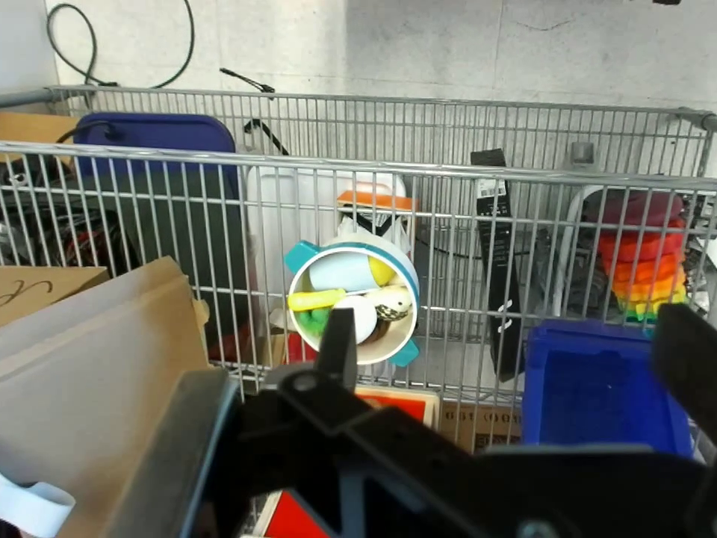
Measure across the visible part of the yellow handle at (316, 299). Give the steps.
Real span: about 5.3 cm
Endpoints: (287, 302), (342, 297)
Span in pixels = sqrt((342 - 287)^2 + (302 - 297)^2) = 55 px
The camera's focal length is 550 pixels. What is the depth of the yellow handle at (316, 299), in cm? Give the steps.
Distance = focal length * real span / span in pixels = 550 * 5.3 / 55 = 53.0 cm
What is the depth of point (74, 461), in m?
0.516
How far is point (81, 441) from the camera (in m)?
0.518
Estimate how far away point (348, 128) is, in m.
1.213
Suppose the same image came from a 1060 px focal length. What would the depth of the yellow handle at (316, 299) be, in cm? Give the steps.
Distance = focal length * real span / span in pixels = 1060 * 5.3 / 55 = 102.1 cm
